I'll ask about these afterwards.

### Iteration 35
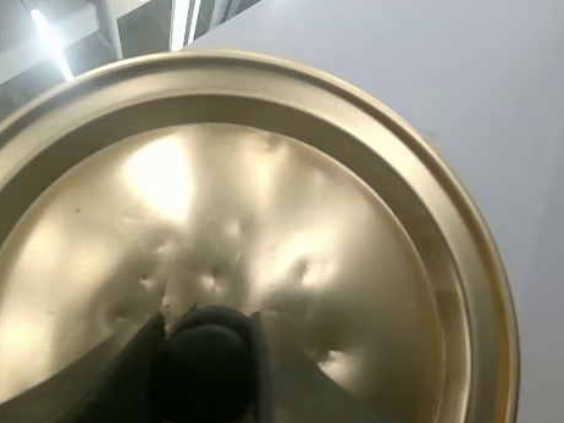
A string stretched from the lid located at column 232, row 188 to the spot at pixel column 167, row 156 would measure 24 millimeters.
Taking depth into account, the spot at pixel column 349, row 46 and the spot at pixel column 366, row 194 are 376 millimeters apart.

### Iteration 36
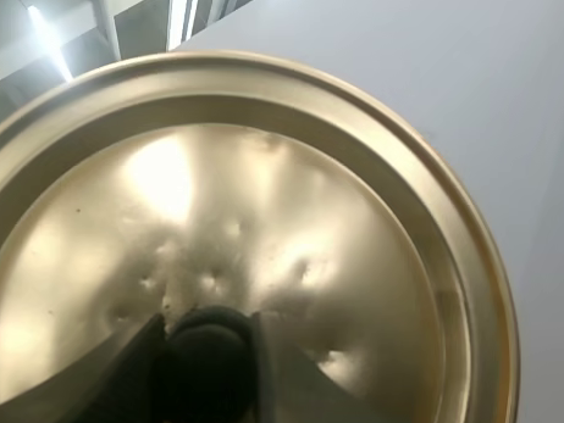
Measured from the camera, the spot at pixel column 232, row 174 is 155 millimeters away.
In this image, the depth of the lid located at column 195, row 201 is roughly 152 millimeters.
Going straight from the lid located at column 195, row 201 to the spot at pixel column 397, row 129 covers 69 millimeters.

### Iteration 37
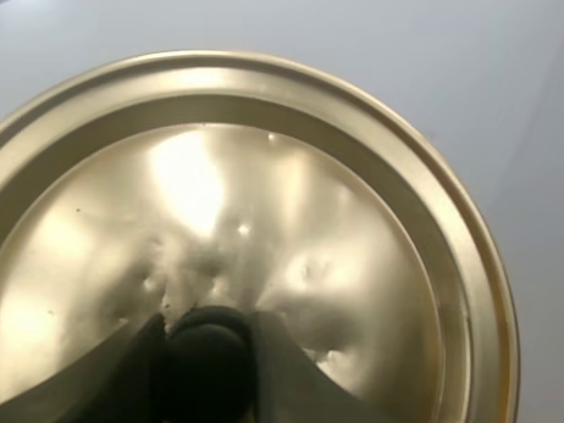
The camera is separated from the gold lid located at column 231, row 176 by 157 millimeters.
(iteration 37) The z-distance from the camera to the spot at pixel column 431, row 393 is 155 millimeters.

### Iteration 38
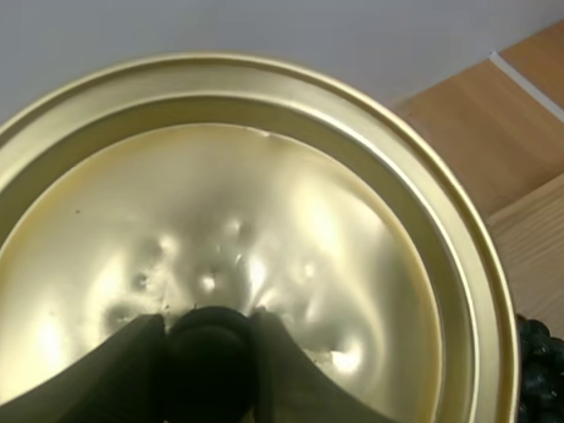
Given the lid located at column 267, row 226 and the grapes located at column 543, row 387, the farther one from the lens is the grapes.
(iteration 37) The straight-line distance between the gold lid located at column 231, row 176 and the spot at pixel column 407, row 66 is 395 millimeters.
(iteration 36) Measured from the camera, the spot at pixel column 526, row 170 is 550 millimeters away.
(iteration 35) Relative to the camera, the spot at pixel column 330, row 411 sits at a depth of 70 millimeters.
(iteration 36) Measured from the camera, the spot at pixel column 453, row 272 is 151 millimeters away.
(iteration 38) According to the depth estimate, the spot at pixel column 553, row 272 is 393 millimeters from the camera.
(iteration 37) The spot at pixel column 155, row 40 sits 405 millimeters from the camera.
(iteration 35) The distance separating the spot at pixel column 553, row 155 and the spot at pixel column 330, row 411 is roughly 585 millimeters.
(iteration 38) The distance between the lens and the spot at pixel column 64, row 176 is 150 millimeters.
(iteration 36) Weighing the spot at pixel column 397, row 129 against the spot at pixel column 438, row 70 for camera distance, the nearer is the spot at pixel column 397, row 129.
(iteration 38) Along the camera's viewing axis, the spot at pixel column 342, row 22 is 349 millimeters out.
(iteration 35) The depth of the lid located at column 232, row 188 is 155 millimeters.
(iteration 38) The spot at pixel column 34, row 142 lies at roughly 143 millimeters from the camera.
